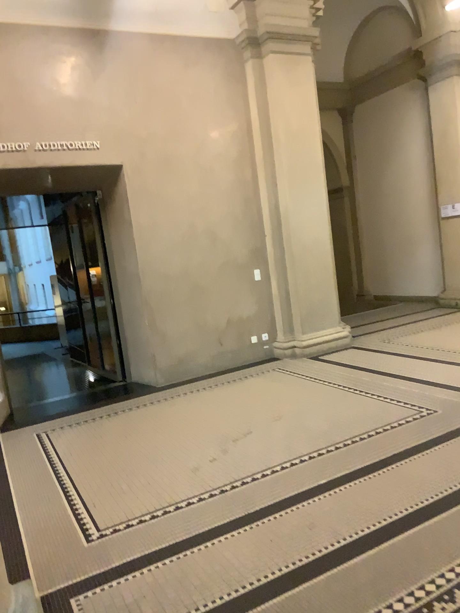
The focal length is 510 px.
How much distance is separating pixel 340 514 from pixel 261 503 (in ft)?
1.65

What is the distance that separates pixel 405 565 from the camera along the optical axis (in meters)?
2.34

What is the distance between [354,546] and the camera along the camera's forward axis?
254 centimetres

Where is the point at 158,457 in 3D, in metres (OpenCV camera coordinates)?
(-0.57, 1.26, 4.07)

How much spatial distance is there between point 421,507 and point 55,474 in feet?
8.79

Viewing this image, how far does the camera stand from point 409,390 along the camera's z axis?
482 centimetres

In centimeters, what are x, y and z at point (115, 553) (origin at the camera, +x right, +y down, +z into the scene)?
(-62, 138, 277)

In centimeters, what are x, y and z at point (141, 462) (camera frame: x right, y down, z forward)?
(-69, 128, 400)

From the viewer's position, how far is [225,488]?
3.38 m

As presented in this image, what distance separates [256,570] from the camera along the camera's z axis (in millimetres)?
2447

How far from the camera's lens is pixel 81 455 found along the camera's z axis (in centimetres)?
431

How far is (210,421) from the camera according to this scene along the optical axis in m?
4.77

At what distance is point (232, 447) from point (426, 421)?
5.13ft

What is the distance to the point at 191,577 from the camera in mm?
2463

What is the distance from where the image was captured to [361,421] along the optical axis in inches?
167
